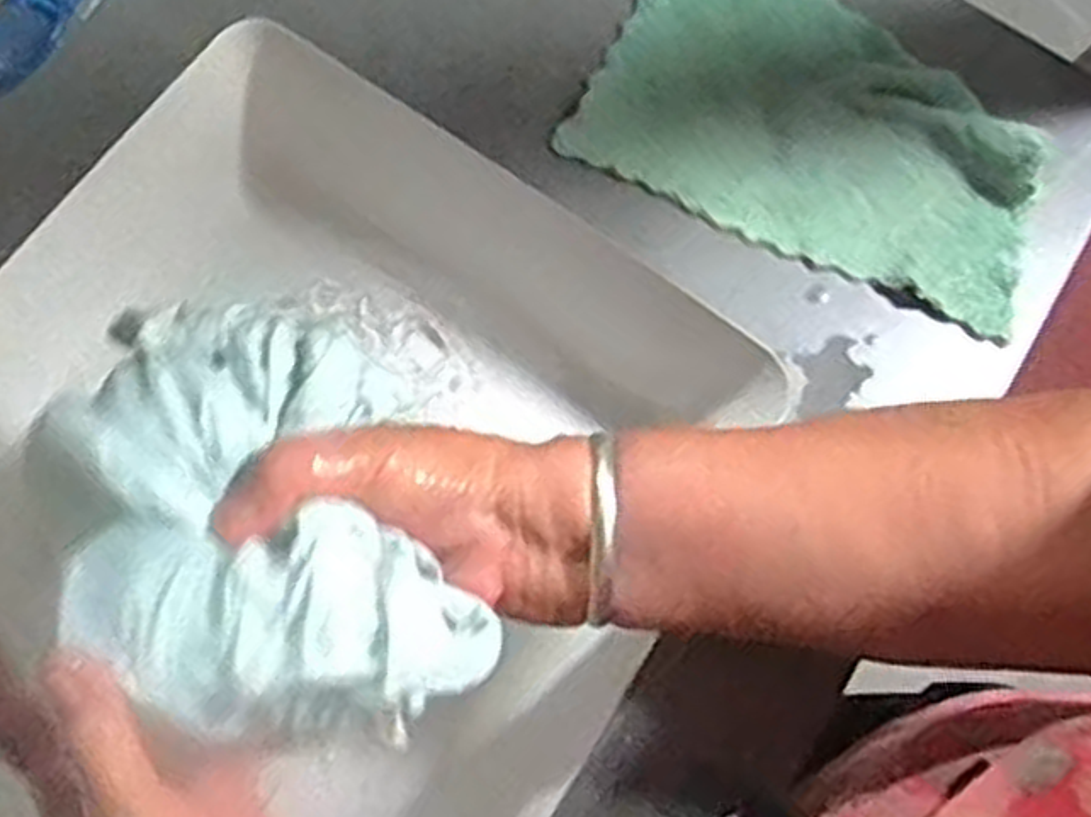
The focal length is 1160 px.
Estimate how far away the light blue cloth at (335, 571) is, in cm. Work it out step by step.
Edges: (58, 631), (504, 631)
Physical span ≈ 15.7 cm
Span in the image = 504 - 58 = 446 px
Depth = focal length × physical span / span in the image = 1160 × 15.7 / 446 = 40.8 cm
